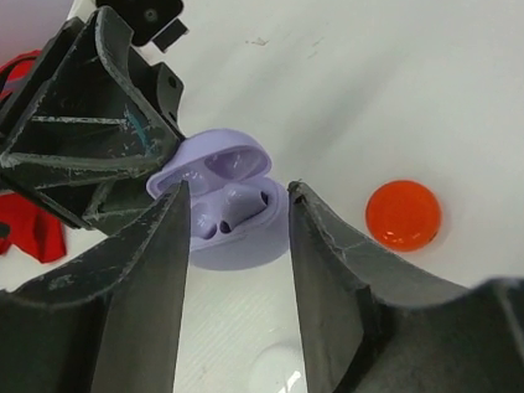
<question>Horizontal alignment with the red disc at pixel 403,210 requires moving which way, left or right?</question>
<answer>right</answer>
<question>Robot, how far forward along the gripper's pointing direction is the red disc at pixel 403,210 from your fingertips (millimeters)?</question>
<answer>~83 mm</answer>
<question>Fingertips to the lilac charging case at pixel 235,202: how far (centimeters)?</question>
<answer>~1.3 cm</answer>
